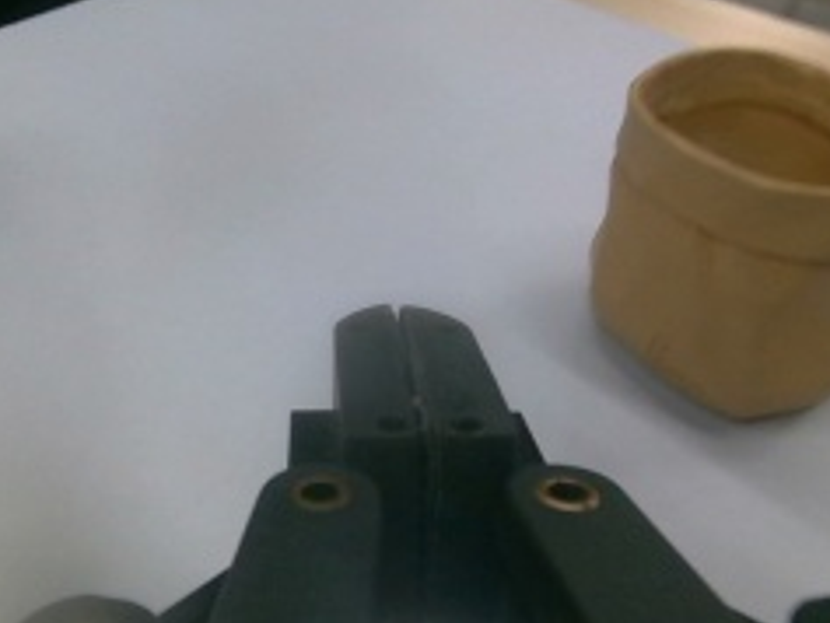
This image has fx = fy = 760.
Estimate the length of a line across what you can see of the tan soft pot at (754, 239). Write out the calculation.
Actual span ~ 9.8 cm
Edge pixels: (694, 398), (812, 69)
Apparent span = sqrt((812 - 694)**2 + (398 - 69)**2) = 350 px
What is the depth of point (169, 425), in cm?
23.7
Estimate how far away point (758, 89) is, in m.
0.222
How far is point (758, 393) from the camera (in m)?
0.208
